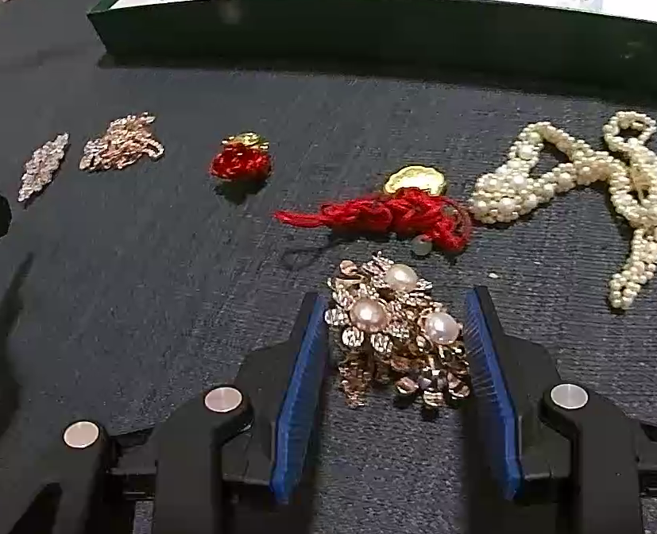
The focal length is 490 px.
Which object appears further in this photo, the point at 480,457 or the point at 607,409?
the point at 480,457

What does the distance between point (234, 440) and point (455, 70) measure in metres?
0.172

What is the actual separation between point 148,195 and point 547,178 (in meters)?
0.156

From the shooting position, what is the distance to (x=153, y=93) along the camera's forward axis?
0.773 feet

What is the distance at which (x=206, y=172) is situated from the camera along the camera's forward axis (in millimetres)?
193

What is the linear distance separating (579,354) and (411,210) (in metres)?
0.067

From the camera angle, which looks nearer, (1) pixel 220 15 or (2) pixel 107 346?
(2) pixel 107 346

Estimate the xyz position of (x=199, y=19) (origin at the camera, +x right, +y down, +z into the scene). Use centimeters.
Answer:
(-6.8, -12.0, 21.6)

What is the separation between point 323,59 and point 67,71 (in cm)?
19.6

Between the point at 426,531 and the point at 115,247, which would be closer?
the point at 426,531

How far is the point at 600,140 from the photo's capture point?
0.154m

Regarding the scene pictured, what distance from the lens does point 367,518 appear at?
115mm

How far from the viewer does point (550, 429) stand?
0.073 m

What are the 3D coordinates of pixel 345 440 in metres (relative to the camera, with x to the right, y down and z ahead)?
(0.003, 0.048, 0.128)

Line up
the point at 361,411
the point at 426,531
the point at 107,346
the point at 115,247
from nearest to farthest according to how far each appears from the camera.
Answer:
1. the point at 426,531
2. the point at 361,411
3. the point at 107,346
4. the point at 115,247

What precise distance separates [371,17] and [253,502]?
0.179 m

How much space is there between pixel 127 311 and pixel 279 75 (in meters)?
0.127

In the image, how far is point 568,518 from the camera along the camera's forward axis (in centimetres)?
5.7

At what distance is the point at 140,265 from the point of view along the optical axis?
176 millimetres

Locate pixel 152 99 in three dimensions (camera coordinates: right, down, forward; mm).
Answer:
(-94, -83, 232)

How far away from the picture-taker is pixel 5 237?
0.683 ft

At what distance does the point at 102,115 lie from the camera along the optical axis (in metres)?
0.237

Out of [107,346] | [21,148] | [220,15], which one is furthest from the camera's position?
[21,148]
